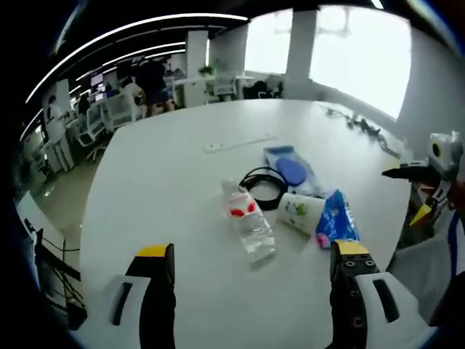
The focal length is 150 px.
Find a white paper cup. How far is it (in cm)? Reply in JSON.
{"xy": [301, 211], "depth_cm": 25.9}
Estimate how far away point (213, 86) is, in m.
2.738
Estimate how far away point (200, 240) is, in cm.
26.0
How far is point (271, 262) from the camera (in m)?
0.237
